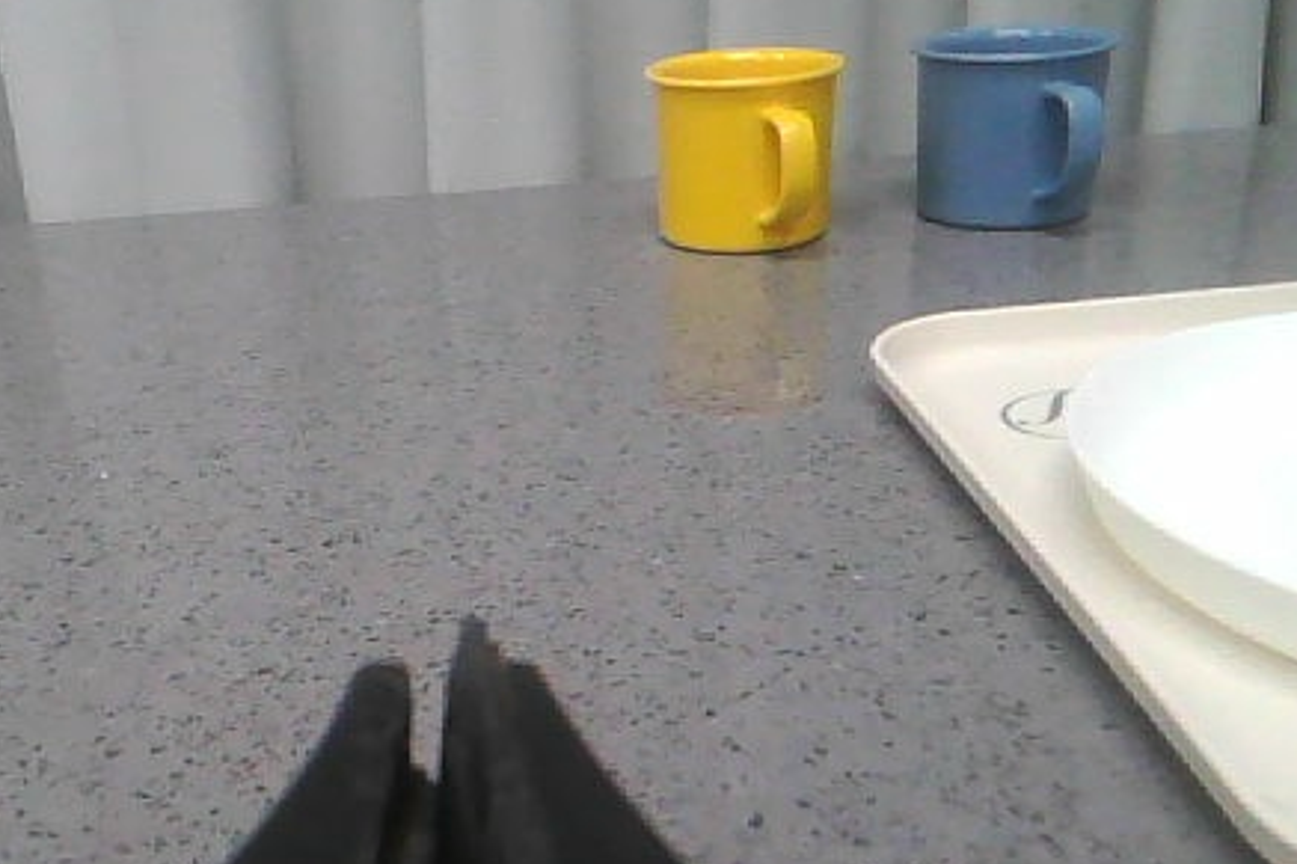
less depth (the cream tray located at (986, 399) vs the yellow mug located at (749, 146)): the cream tray
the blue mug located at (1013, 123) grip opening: 0.07 meters
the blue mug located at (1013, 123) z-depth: 0.55 meters
